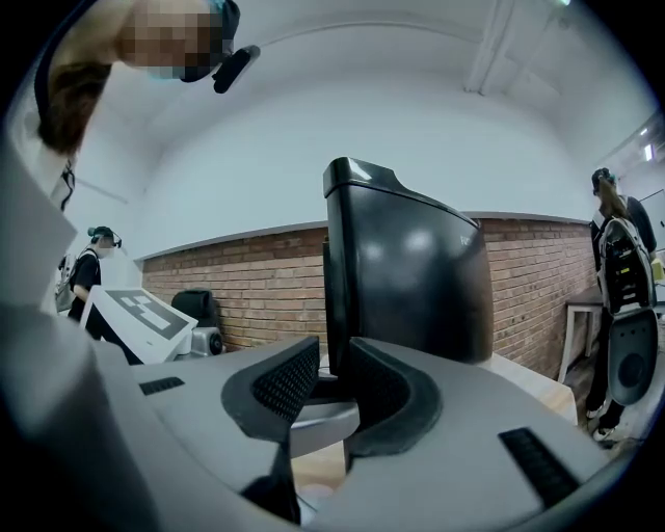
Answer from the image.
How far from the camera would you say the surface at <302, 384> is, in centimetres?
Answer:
8.2
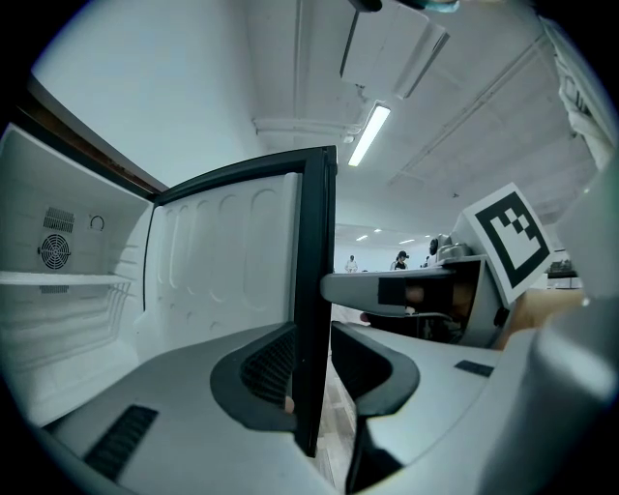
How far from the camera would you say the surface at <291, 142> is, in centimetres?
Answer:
209.2
